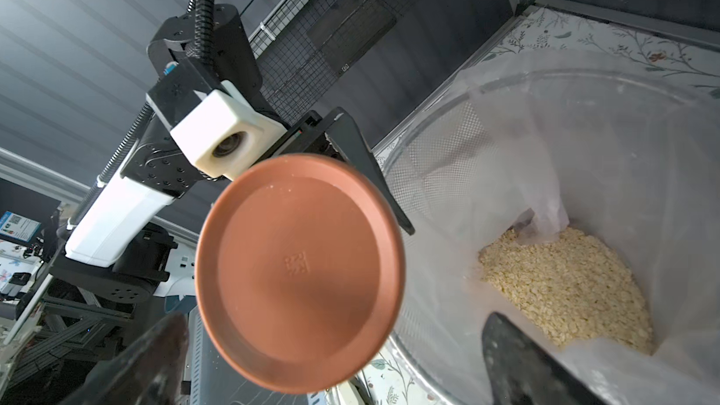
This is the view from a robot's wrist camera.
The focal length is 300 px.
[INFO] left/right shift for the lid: 1.4 cm left.
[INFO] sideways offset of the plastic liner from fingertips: 19.8 cm right.
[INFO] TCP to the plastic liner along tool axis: 19.2 cm.
